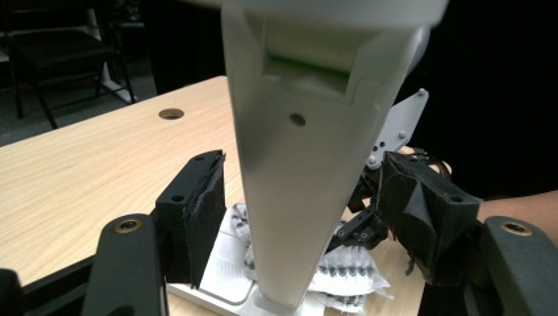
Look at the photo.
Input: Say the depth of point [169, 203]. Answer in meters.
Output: 0.071
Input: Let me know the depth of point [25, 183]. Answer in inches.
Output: 15.0
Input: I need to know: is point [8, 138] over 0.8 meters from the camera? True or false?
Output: True
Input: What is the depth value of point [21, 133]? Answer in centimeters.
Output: 140.5
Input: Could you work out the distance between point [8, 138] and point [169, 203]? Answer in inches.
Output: 71.4
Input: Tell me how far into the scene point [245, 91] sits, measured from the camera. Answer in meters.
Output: 0.088
